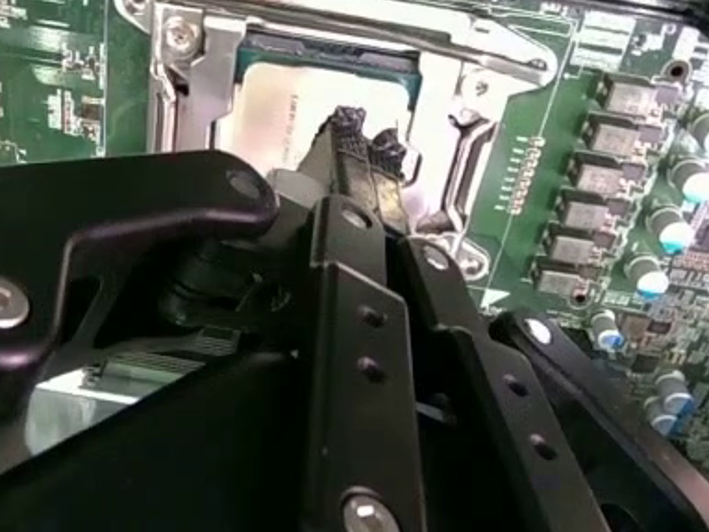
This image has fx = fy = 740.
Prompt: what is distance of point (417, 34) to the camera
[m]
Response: 0.165 m

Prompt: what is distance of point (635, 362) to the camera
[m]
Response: 0.221 m

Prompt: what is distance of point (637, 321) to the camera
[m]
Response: 0.210 m

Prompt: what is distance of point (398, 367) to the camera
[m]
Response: 0.087 m

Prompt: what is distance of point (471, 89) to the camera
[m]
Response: 0.170 m

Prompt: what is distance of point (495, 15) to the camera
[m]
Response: 0.164 m

